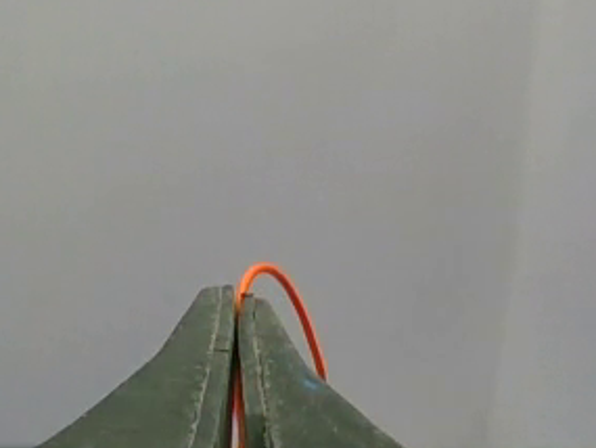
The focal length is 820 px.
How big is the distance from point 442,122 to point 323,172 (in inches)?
6.44

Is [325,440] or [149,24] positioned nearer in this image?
[325,440]

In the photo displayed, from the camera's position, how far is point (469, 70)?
91.4cm

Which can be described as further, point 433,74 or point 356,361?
point 356,361

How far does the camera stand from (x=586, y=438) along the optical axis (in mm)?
980

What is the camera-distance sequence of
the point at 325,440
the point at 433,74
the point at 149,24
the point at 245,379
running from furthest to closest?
the point at 433,74
the point at 149,24
the point at 245,379
the point at 325,440

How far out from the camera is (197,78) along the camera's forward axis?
722 millimetres

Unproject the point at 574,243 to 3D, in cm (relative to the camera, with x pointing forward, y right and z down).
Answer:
(95.6, 31.3, 2.2)

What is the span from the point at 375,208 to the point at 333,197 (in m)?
0.062

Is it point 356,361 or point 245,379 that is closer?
point 245,379

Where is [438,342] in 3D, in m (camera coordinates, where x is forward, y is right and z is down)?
(1.025, 0.171, 0.145)

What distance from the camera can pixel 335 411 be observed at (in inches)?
3.56

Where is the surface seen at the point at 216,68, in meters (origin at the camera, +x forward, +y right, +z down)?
(0.730, -0.074, -0.139)

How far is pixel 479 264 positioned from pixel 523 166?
0.131 m

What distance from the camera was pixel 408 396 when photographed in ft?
3.375

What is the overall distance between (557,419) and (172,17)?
670 millimetres

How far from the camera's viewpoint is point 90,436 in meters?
0.083

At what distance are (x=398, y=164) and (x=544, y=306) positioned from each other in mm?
273

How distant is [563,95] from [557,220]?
0.476 ft

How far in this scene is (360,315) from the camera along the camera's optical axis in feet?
3.060

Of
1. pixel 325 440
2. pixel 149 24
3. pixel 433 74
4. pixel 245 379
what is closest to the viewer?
pixel 325 440

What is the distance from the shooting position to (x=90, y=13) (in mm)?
650

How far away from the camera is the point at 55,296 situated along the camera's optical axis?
27.54 inches
